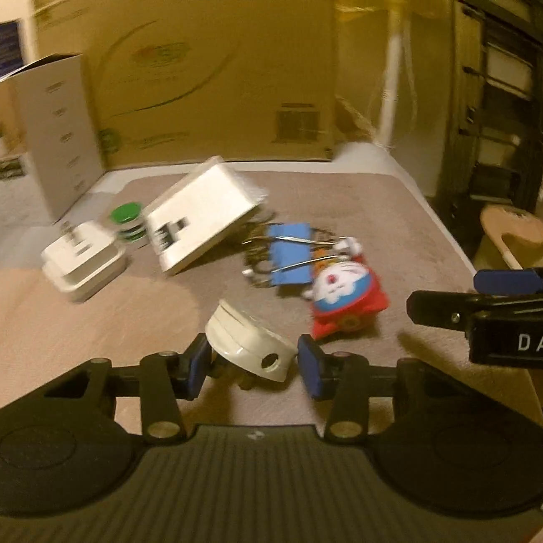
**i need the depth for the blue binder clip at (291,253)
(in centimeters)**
20.4

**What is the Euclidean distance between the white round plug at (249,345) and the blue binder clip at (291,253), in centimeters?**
8.6

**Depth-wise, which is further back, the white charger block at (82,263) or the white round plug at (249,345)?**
white charger block

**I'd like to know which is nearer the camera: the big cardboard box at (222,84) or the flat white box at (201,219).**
flat white box

